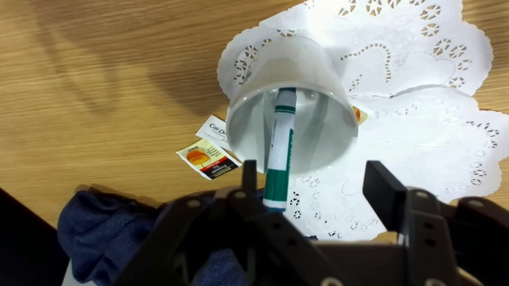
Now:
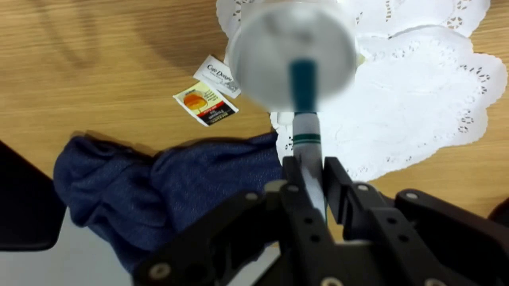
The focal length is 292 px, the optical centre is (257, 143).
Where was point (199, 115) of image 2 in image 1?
[202, 169]
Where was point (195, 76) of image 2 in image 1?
[198, 134]
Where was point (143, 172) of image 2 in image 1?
[145, 225]
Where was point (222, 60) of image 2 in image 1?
[223, 119]
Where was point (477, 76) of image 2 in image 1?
[485, 131]
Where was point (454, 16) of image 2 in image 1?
[455, 77]
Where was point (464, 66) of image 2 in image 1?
[471, 122]
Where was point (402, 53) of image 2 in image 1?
[405, 111]
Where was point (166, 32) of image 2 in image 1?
[169, 95]
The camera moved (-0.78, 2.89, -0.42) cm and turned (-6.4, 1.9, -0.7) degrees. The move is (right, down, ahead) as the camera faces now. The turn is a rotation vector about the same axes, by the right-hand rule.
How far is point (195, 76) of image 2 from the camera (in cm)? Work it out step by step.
Same point in image 1: (198, 134)
Lens distortion: small
With the camera's turn undone = (198, 134) rotated by (6.4, -1.9, 0.7) degrees = (188, 100)
Parallax in y = 100 − 76 = 24 px
Pixels from centre = 100 − 143 = -43 px
Depth = (focal length × move down − pixels from centre × move ahead) / parallax = (292 × 2.89 − (-43) × (-0.42)) / 24 = (843.88 − 18.06) / 24 = 825.82 / 24 = 34.4 cm
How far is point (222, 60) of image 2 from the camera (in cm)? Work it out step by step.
Same point in image 1: (223, 119)
Lens distortion: small
With the camera's turn undone = (223, 119) rotated by (6.4, -1.9, 0.7) degrees = (213, 85)
Parallax in y = 85 − 60 = 25 px
Pixels from centre = 85 − 143 = -58 px
Depth = (focal length × move down − pixels from centre × move ahead) / parallax = (292 × 2.89 − (-58) × (-0.42)) / 25 = (843.88 − 24.36) / 25 = 819.52 / 25 = 32.8 cm
